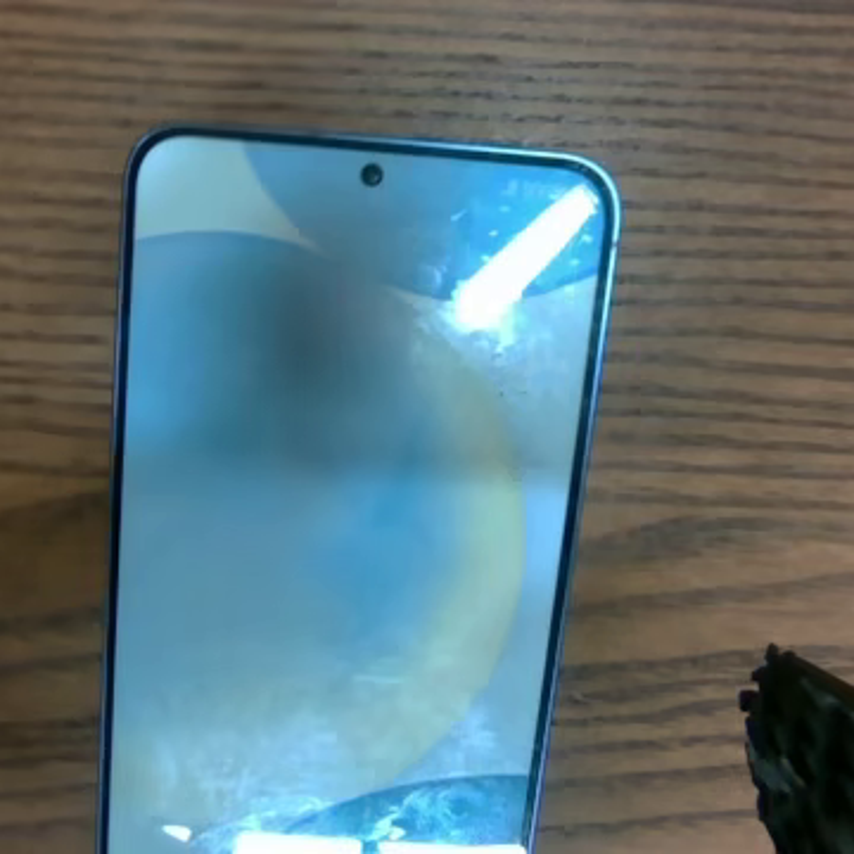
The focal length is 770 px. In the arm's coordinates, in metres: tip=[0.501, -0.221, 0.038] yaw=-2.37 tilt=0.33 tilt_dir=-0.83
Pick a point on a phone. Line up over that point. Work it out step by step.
Phone: pixel (366, 273)
Going straight down, the gripper lands at: (331, 613)
Error right in the picture ≈ 0.005 m
Error up in the picture ≈ 0.054 m
Picture right, in the arm's axes = (cos(yaw), sin(yaw)) = (cos(-2.37), sin(-2.37)) = (-0.717, -0.697)
Picture up, in the arm's axes = (-sin(yaw), cos(yaw)) = (0.697, -0.717)
Move = error right * picture right + error up * picture up = 0.005 * (-0.717, -0.697) + 0.054 * (0.697, -0.717) = (0.034, -0.042) m
Goal = tip + move = (0.501, -0.221) + (0.034, -0.042) = (0.535, -0.263) m
Distance to move = sqrt(0.034^2 + (-0.042)^2) = 0.054 m
Lined up before the move (within 0.02 m)? 0.054 >= 0.02, so no
